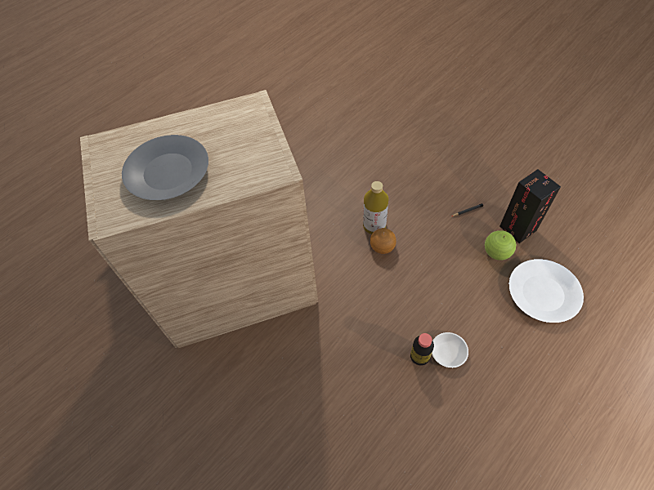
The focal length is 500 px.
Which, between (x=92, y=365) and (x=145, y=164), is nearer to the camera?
(x=145, y=164)

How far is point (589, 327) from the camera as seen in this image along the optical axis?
126.3cm

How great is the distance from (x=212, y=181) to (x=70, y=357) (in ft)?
2.302

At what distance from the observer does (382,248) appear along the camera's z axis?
1362 millimetres

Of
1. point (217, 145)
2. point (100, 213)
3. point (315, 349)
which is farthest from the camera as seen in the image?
point (315, 349)

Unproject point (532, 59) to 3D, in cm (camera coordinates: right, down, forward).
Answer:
(75.8, -68.5, 183.7)

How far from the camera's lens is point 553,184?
1265 millimetres

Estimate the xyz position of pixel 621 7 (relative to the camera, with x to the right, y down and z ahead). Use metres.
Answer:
(1.173, -0.945, 1.984)

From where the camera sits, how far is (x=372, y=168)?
1.582 metres

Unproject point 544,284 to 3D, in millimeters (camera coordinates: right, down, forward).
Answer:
(579, 106, 1330)

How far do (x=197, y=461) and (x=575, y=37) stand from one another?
6.372 feet

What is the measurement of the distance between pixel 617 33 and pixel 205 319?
184.5cm

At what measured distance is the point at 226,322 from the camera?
125.0 centimetres

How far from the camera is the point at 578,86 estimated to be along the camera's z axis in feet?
5.727

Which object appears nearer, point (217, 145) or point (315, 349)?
point (217, 145)

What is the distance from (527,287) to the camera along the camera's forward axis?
1.326 meters

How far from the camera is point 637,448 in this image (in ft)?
3.625

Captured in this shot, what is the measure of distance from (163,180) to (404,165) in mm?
870

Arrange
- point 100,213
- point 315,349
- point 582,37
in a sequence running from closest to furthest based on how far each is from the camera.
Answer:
point 100,213 → point 315,349 → point 582,37

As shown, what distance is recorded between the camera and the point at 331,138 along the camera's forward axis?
1.661m

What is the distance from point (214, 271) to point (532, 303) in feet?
2.686

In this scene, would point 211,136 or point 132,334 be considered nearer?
point 211,136

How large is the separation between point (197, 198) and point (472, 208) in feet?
2.863
